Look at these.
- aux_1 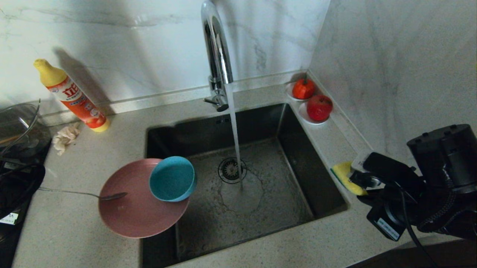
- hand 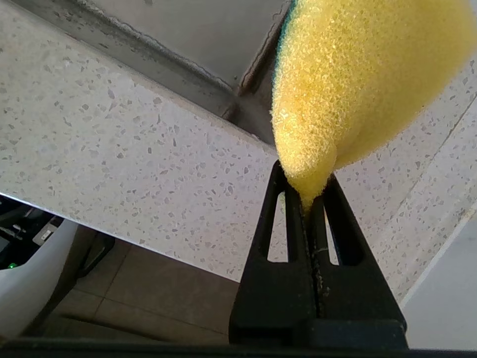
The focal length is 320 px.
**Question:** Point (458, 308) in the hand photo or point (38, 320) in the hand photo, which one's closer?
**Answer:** Point (458, 308) in the hand photo.

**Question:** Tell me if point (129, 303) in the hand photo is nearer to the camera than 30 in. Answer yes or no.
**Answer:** No.

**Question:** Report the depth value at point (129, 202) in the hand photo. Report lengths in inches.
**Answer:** 8.7 in.

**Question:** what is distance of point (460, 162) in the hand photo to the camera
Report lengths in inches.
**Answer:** 8.4 in.

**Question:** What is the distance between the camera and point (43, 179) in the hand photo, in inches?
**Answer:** 8.2 in.

